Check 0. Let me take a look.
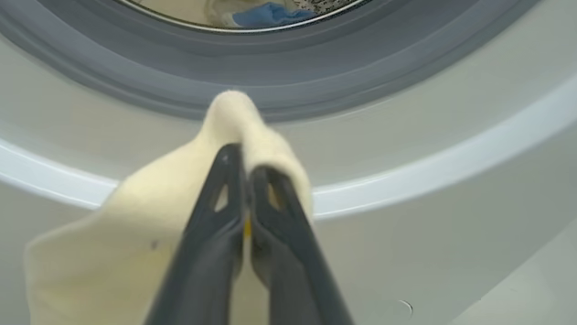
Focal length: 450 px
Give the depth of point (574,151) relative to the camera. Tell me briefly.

The depth is 29.9 cm.

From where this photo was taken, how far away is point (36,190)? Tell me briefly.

Somewhere near 24.0 cm.

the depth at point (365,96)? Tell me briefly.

It's about 25.9 cm away.

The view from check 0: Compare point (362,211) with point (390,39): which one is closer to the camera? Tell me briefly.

Point (390,39), by the look of it.

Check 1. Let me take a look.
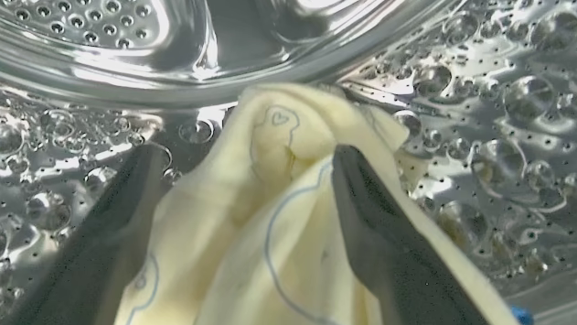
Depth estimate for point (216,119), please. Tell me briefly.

Somewhere near 35.8 cm.

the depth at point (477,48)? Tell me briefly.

Estimated at 30.1 cm.

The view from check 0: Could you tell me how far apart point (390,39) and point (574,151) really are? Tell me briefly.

It comes to 14.2 cm.

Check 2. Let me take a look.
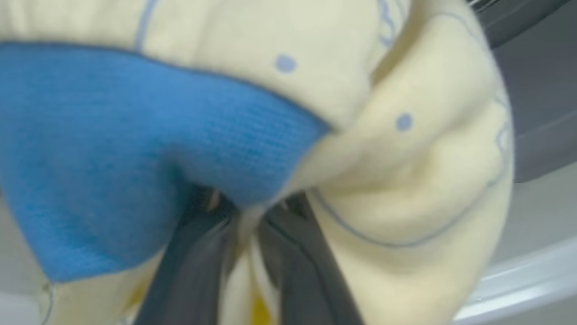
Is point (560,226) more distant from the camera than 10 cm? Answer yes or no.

Yes

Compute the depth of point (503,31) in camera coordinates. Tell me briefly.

About 20.7 cm from the camera.

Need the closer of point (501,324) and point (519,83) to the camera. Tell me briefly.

The nearer one is point (519,83).

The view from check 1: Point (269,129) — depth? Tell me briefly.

About 21.9 cm.

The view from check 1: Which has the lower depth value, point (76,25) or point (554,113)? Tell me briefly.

Point (554,113).

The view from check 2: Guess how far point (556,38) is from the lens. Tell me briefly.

Maybe 18.6 cm.

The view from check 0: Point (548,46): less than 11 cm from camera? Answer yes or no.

No

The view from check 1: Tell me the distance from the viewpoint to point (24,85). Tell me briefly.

Roughly 30.9 cm from the viewpoint.

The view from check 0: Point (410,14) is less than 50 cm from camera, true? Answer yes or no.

Yes

